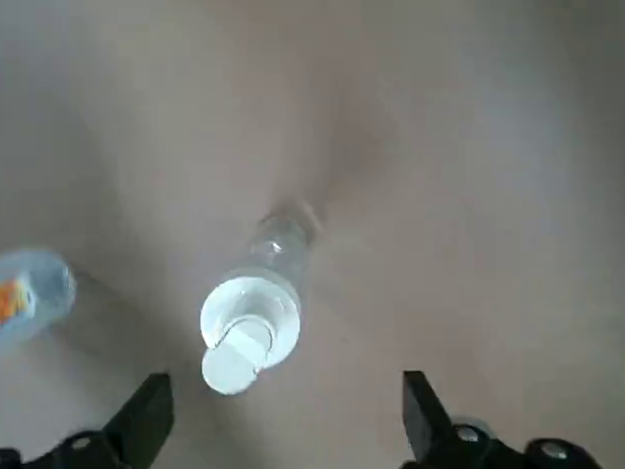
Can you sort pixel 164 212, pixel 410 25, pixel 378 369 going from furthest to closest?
1. pixel 378 369
2. pixel 164 212
3. pixel 410 25

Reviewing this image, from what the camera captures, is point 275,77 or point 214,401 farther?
point 214,401

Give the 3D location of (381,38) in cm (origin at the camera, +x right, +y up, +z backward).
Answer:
(7.2, 20.4, -40.8)

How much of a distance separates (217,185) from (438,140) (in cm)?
24.9

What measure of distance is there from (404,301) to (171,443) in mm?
355

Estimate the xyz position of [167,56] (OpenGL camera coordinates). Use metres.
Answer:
(-0.153, 0.188, -0.412)

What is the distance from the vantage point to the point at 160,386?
0.13 m

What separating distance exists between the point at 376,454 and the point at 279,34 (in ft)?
1.71

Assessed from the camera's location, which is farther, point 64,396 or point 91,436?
point 64,396

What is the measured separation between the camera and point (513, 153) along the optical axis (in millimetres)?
432

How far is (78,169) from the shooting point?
437 mm

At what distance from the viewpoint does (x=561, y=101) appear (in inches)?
16.54

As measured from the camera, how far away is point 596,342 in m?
0.48

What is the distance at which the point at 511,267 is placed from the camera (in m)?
0.46

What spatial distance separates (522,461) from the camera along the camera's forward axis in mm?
93

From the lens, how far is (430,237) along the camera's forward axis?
451mm

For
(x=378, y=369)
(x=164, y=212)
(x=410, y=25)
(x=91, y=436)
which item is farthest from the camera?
(x=378, y=369)

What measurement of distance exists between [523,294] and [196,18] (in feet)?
1.57

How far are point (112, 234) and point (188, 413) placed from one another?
0.808 ft

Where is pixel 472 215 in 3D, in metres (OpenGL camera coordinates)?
(0.182, 0.022, -0.446)

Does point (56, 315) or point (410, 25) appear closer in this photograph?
point (410, 25)

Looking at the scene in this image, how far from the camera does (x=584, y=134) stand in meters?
0.43

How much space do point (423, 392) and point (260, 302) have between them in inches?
5.03
